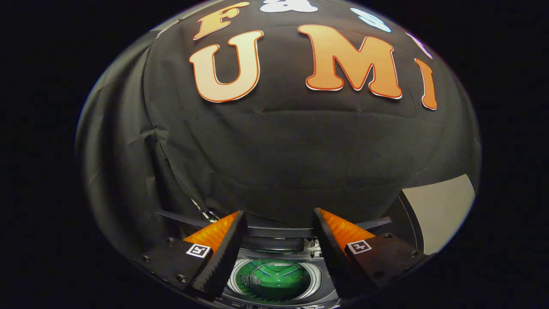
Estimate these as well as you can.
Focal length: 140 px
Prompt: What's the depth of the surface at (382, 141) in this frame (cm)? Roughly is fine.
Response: 41

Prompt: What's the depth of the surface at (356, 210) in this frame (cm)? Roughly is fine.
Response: 60

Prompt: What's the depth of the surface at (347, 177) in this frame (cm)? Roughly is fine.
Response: 52

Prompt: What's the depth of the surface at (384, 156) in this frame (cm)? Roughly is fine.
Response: 44

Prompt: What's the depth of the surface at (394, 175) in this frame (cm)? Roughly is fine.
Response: 47

